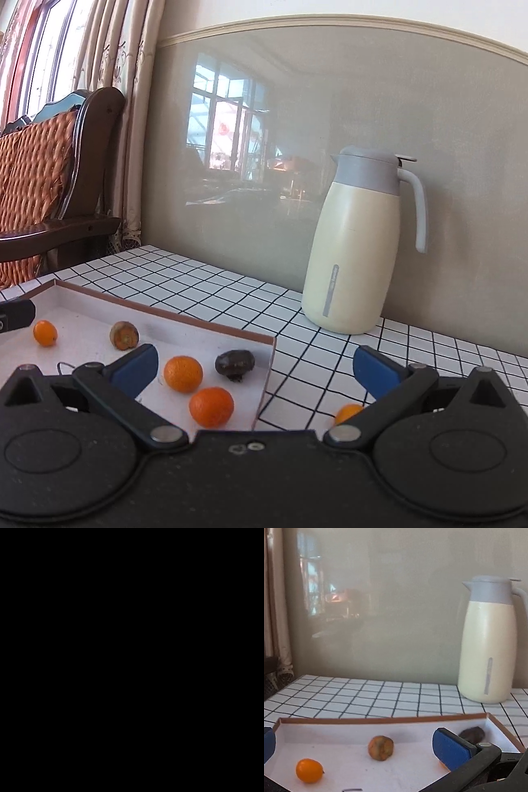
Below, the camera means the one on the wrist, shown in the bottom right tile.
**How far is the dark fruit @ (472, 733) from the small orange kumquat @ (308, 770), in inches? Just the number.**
9.3

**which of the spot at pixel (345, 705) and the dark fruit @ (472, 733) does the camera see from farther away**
spot at pixel (345, 705)

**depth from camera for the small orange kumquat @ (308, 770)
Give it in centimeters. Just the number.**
25.1

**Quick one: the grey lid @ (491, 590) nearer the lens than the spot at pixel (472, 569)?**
Yep

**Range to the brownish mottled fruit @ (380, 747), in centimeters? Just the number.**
31.2

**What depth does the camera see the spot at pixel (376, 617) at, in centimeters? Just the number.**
65.1

